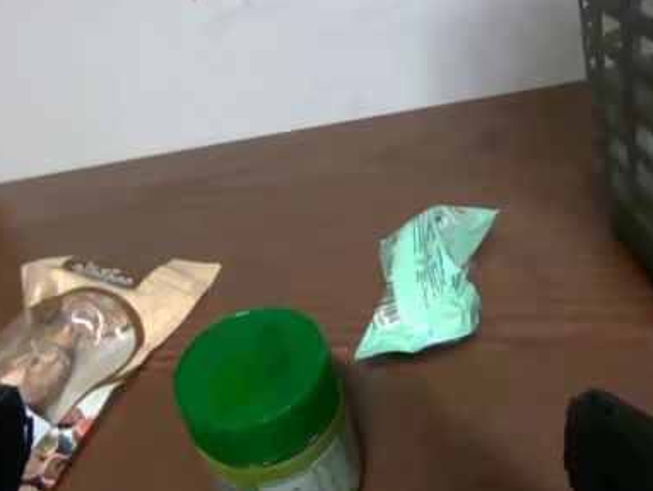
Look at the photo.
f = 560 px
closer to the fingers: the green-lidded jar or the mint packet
green-lidded jar
